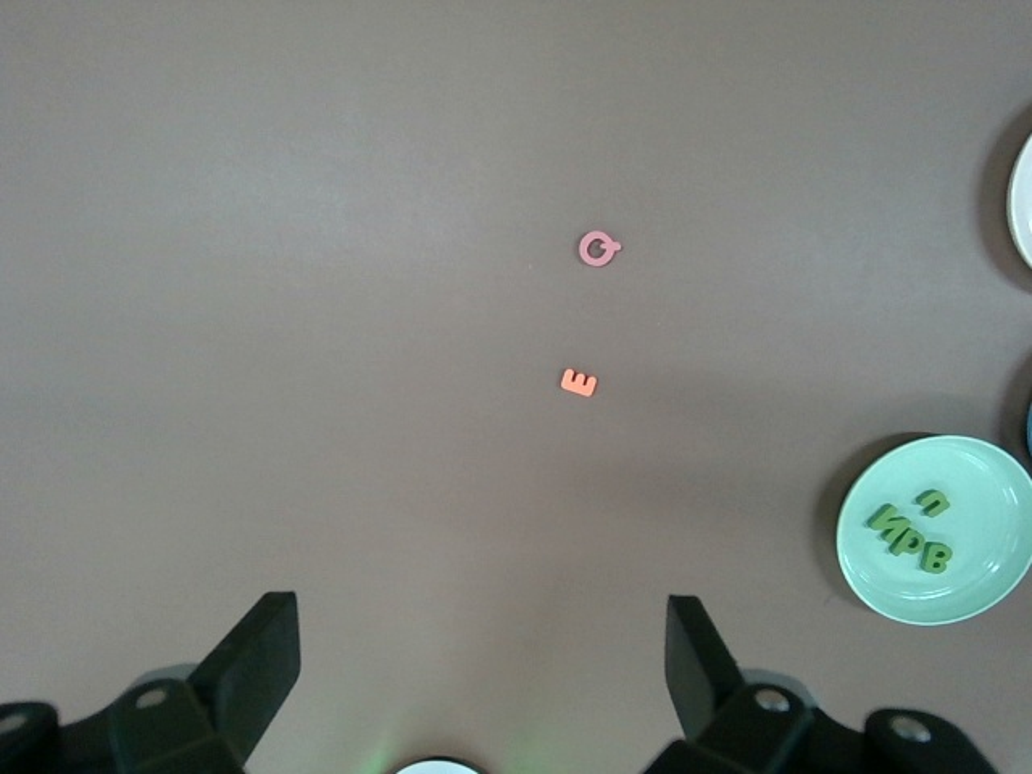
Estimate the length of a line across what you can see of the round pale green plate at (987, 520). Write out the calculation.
Actual size ~ 19.6 cm
Edges: (934, 437), (934, 624)
Size in pixels = 624 - 437 = 187 px
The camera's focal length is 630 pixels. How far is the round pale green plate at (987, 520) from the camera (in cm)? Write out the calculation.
Distance from the camera = focal length * actual size / size in pixels = 630 * 19.6 / 187 = 66.0 cm
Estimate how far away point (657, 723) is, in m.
0.685
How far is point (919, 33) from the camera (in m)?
0.561
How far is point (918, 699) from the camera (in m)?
0.674
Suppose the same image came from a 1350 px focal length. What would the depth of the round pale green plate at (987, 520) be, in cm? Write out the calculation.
Distance from the camera = focal length * actual size / size in pixels = 1350 * 19.6 / 187 = 141.5 cm
